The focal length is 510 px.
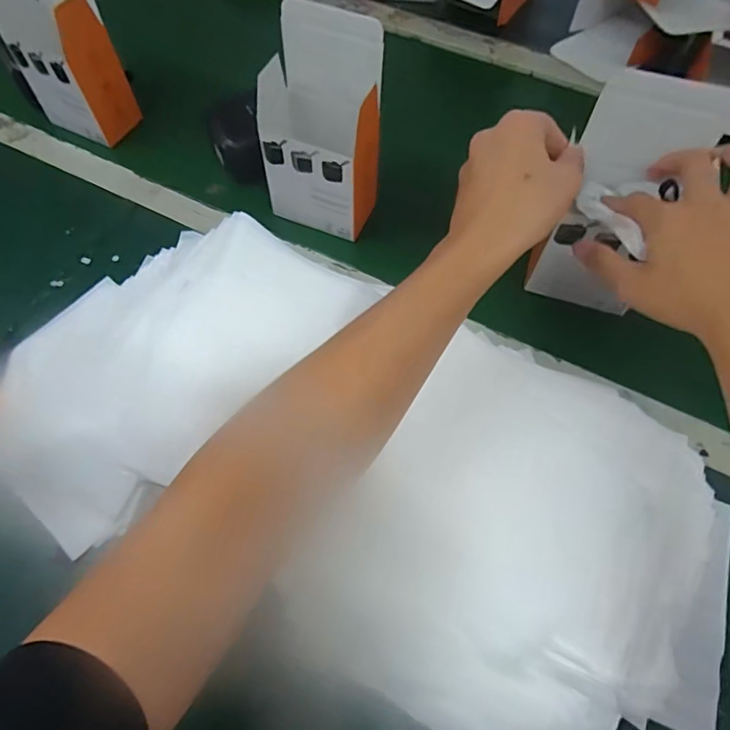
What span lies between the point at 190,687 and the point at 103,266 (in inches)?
16.72

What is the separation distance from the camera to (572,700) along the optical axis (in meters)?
0.330

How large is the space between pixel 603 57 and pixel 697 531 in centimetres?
63.6

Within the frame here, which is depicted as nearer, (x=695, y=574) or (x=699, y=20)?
(x=695, y=574)

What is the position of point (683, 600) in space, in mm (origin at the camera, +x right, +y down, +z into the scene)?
(231, 171, 373)

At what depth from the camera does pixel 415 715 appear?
13.09 inches

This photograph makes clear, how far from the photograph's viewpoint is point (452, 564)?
1.226 feet

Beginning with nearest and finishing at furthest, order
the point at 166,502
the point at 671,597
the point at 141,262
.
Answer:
the point at 166,502 → the point at 671,597 → the point at 141,262

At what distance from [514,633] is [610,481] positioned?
0.452ft

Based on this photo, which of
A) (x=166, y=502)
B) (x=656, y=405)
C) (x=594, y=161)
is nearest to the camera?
(x=166, y=502)

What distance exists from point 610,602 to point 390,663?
0.161 m

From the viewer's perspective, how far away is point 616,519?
1.268ft

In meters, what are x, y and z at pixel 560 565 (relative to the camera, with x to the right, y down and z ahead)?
(0.142, 0.145, 0.370)

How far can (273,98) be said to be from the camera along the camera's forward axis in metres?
0.464

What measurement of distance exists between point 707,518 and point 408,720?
27.2 centimetres

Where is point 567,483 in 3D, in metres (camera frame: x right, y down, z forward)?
(0.157, 0.092, 0.398)

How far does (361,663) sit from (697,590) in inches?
9.88

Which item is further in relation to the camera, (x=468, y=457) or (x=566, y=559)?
(x=468, y=457)

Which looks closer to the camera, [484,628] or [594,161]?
[484,628]

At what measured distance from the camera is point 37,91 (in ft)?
1.914

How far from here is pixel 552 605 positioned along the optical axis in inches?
13.94

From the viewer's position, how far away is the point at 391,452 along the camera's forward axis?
409 mm

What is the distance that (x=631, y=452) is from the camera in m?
0.409
